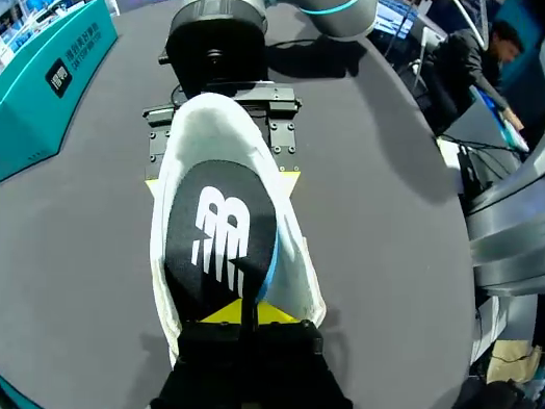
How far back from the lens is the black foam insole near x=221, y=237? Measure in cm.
11.2
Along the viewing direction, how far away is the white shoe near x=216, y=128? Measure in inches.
4.5
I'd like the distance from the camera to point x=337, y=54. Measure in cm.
33.5
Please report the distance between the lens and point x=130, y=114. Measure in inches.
9.3
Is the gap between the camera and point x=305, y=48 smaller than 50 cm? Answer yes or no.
yes
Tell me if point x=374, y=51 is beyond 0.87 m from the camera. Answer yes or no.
no
